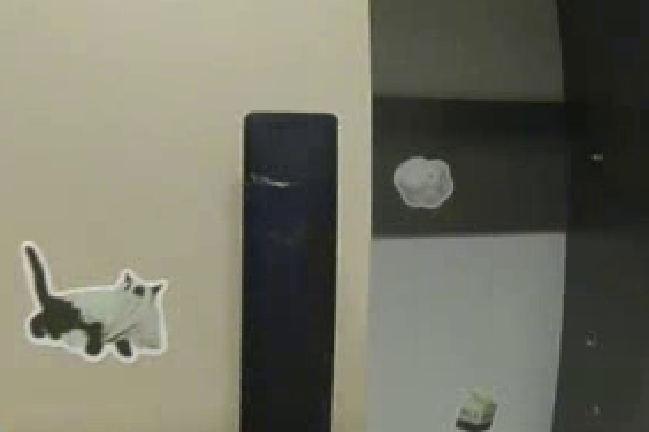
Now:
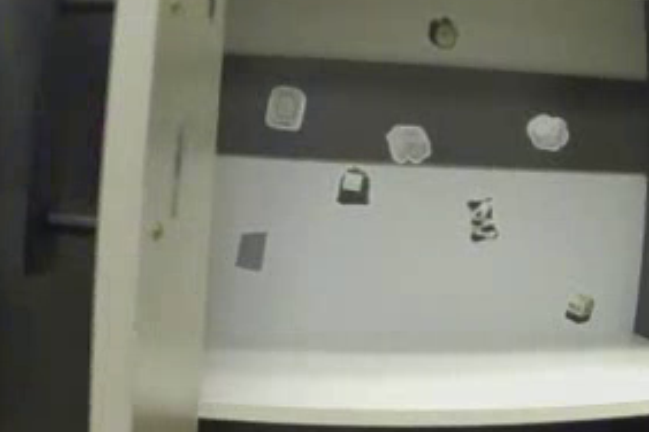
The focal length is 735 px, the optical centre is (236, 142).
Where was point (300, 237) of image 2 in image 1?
hidden
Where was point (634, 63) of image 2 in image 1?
[545, 79]
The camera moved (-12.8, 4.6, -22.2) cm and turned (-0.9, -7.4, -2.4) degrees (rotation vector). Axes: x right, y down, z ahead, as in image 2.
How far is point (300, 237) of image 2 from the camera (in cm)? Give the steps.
Match in image 1: hidden, so can't triangulate
Estimated depth ≈ 78.6 cm
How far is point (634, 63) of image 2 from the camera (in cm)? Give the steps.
Match in image 1: (545, 79)
Lens distortion: too large to triangulate
Estimated depth ≈ 77.2 cm
